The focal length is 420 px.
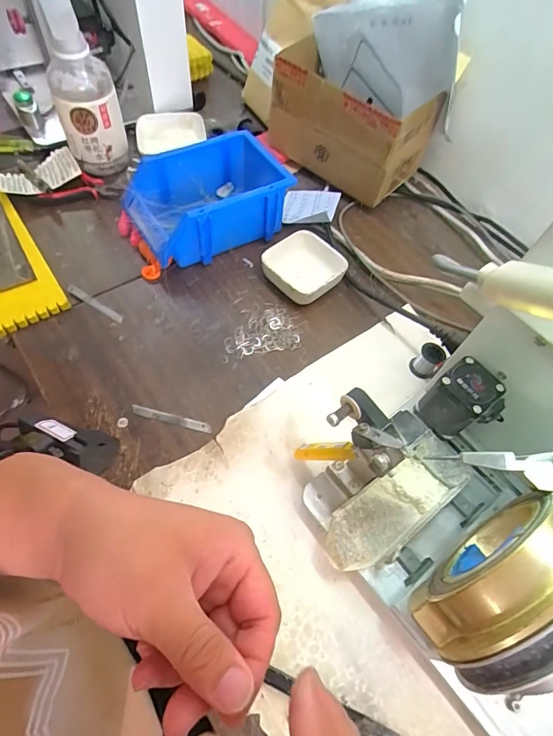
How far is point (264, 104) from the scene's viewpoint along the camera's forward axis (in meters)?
0.74

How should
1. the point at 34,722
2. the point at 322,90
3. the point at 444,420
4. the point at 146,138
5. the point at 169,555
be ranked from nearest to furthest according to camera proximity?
the point at 169,555 < the point at 34,722 < the point at 444,420 < the point at 322,90 < the point at 146,138

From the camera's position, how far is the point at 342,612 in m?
0.35

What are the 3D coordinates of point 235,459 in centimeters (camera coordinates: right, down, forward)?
(-3.9, 8.7, 40.1)

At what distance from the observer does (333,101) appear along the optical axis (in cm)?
53.1

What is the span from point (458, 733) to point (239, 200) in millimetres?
520

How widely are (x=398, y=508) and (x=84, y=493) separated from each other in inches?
10.11

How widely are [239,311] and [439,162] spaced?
37.9cm

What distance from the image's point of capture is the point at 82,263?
1.714 feet

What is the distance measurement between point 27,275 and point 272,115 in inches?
15.77

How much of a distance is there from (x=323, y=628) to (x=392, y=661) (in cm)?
5.7

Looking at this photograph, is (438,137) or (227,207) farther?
(438,137)

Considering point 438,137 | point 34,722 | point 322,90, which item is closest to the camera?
point 34,722

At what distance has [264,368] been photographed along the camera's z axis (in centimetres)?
46.0

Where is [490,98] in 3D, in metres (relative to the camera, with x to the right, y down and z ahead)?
(0.267, -0.338, 0.529)

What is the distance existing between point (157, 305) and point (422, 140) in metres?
0.40

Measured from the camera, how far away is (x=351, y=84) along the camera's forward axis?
60.4 centimetres

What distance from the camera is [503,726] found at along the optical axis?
0.30 m

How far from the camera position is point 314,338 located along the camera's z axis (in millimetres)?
488

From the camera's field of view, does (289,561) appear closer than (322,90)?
Yes

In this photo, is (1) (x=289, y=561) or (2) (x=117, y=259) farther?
(2) (x=117, y=259)

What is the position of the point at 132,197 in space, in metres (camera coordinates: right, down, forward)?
(-0.178, -0.212, 0.526)

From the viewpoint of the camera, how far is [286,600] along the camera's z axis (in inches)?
13.69
